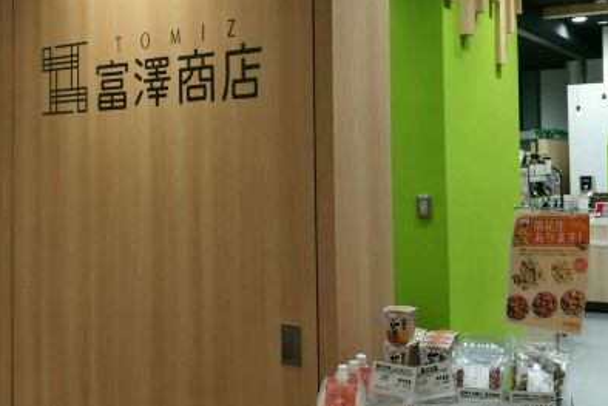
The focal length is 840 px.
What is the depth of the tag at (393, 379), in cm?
206.0
